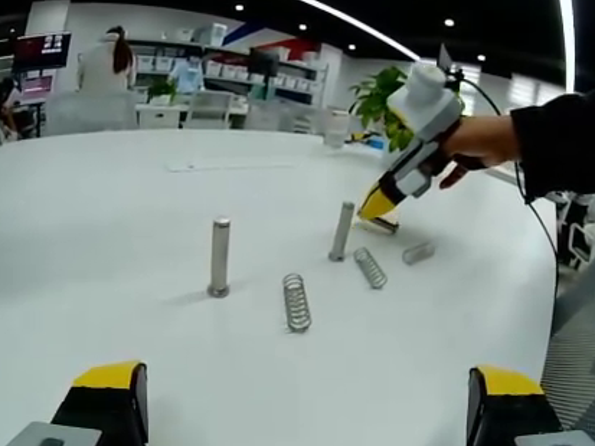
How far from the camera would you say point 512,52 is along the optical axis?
364.2cm

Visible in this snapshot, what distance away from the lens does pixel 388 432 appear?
125 mm

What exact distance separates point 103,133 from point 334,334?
1008mm

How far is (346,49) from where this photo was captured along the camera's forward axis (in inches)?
250.80

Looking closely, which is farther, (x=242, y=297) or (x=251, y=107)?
(x=251, y=107)

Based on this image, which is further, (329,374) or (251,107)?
(251,107)

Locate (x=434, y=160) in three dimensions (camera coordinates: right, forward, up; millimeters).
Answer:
(149, 307, 70)

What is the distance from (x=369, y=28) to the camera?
4617 mm

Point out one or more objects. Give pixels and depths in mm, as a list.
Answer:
- springs (296, 301): 224 mm

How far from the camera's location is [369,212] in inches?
14.29

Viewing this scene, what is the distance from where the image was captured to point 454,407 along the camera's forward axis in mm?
140

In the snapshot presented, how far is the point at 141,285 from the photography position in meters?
0.207

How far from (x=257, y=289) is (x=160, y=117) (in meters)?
2.875

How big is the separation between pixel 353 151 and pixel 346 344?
3.422ft

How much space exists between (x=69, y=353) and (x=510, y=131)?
43.3 cm

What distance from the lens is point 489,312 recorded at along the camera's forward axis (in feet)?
0.786

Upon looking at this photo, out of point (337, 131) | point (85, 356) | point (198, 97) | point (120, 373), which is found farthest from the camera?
point (198, 97)

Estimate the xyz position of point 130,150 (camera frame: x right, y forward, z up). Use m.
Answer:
(-0.398, 0.634, 0.173)
